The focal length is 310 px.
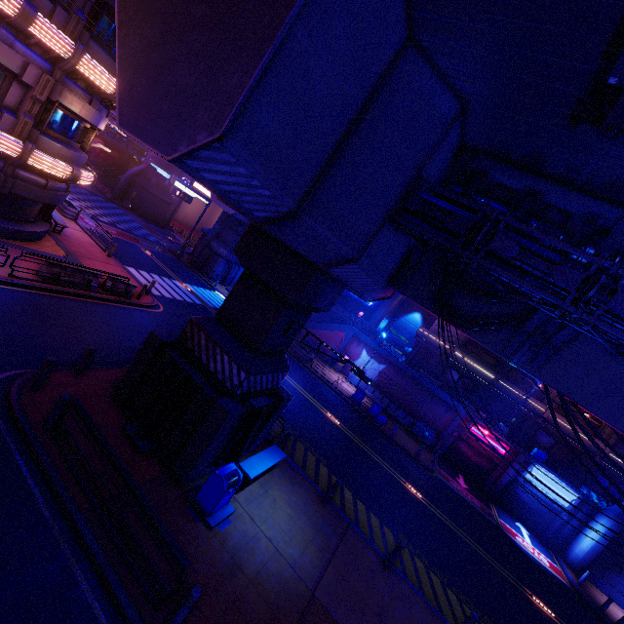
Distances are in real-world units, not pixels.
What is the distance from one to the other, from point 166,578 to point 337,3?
11482mm

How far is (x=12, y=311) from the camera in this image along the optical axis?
1143 cm

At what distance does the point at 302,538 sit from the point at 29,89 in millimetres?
20492

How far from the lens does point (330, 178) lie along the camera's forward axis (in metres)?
7.45

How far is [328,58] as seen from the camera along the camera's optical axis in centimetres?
560

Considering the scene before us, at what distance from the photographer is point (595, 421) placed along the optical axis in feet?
96.0

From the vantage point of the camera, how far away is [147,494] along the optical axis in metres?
8.12

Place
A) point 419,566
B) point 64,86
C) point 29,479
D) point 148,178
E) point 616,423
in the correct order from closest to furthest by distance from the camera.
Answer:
point 29,479 → point 616,423 → point 419,566 → point 64,86 → point 148,178

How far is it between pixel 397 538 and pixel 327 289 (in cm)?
1134

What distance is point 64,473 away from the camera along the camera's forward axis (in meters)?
7.36

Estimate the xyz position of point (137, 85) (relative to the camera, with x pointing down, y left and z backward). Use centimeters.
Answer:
(-419, 321, -576)

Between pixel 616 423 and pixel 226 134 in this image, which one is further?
pixel 616 423

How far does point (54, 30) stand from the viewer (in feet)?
40.2

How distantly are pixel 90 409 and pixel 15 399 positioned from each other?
176 cm

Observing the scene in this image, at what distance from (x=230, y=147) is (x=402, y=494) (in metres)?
18.6

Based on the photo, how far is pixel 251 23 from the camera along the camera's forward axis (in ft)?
16.0

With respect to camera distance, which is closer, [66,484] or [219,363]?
[66,484]

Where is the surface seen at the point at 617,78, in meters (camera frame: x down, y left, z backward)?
(-3.05, -3.99, -4.07)

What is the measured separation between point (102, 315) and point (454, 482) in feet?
87.2

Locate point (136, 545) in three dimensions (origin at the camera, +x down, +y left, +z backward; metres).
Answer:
(5.19, 3.89, -6.93)

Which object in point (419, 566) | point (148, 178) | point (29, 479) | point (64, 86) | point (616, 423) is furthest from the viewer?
point (148, 178)

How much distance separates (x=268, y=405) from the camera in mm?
10789

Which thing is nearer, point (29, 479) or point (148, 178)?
point (29, 479)
